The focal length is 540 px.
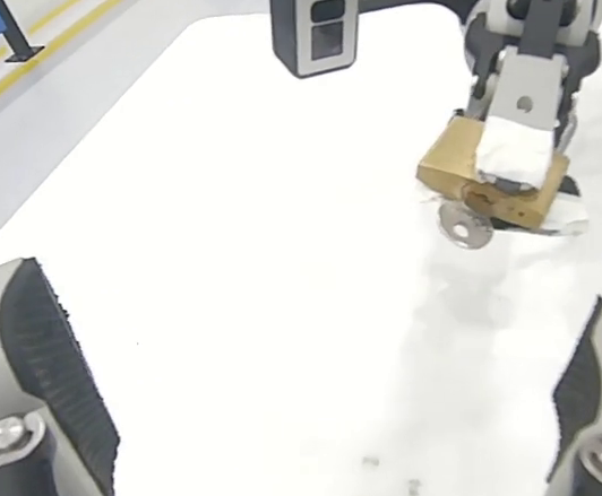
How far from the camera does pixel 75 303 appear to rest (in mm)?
418

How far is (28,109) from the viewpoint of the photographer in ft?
6.730

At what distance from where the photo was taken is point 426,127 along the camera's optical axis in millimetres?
488

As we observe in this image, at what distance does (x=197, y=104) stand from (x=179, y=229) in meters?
0.200

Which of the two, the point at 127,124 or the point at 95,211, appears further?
the point at 127,124

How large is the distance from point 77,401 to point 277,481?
0.684ft

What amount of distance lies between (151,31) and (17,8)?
57.0cm

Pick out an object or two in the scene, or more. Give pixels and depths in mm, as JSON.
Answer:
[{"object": "brass padlock", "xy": [453, 156], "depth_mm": 182}, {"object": "silver key", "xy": [464, 225], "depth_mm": 179}]

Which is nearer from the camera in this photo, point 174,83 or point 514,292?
point 514,292

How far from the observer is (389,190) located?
1.431 ft

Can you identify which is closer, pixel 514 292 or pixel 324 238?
pixel 514 292

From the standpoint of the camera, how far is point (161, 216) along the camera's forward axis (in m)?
0.473

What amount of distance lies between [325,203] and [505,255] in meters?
0.148

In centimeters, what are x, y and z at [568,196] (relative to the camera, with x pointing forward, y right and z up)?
(18.6, 9.4, 1.9)

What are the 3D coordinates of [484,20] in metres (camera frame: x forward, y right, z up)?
(0.206, 0.070, 0.087)

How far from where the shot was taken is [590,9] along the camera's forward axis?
201mm

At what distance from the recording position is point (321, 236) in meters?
0.414

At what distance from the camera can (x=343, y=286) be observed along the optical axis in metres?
0.373
